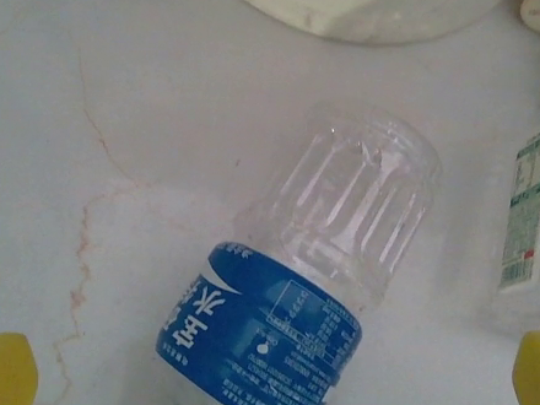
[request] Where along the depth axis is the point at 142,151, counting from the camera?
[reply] Maybe 22.7 centimeters.
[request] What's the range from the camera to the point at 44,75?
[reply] Close to 23.2 centimeters.
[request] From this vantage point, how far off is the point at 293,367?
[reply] Maybe 15.3 centimeters.
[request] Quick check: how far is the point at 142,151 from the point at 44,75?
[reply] Just about 6.4 centimeters.
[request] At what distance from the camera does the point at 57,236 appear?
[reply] I'd say 21.4 centimeters.
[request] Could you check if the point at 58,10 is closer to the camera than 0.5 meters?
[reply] Yes.
